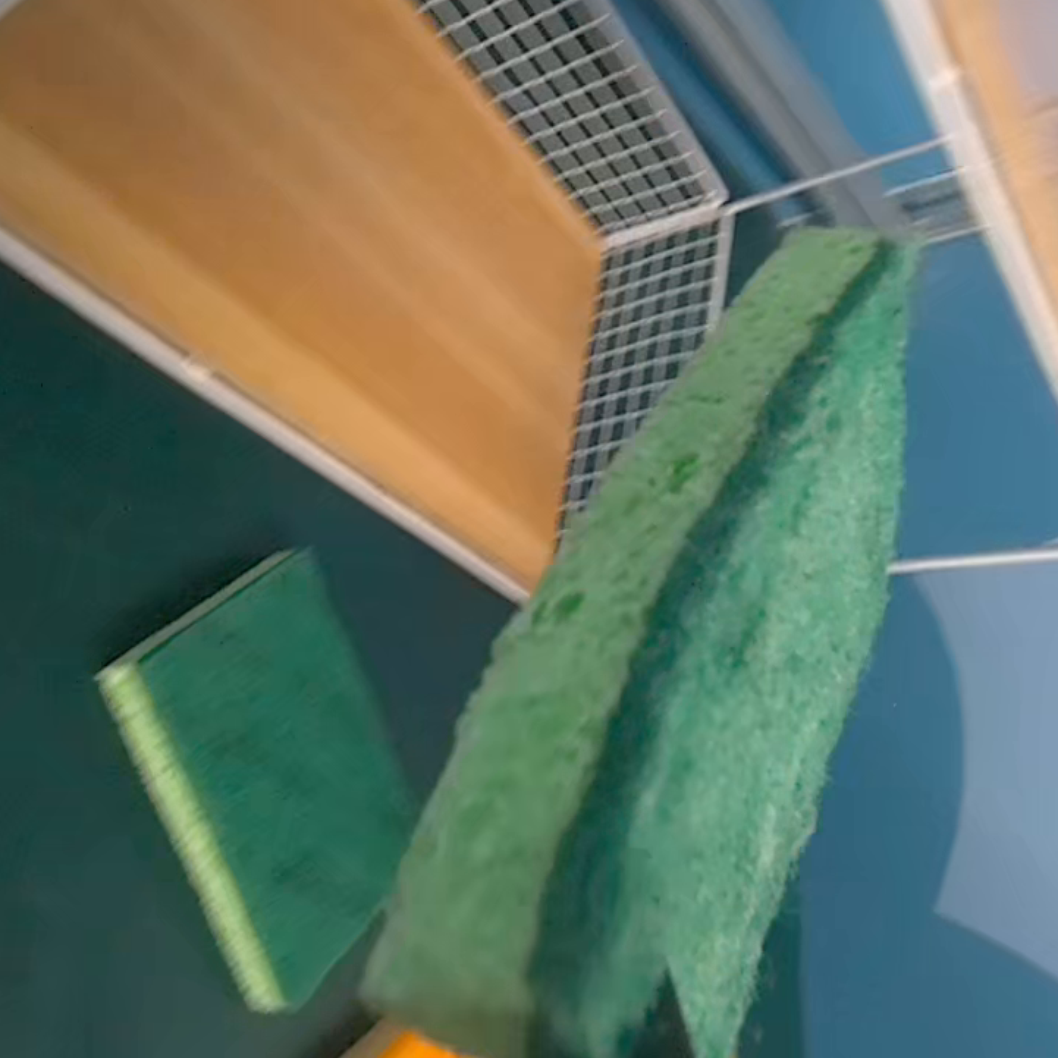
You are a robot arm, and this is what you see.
(1) is the green sponge near (242, 705) thinner than 0.1 m across
Solution: yes
(2) What distance separates the green sponge near (242, 705) from the camera?
Solution: approx. 0.294 m
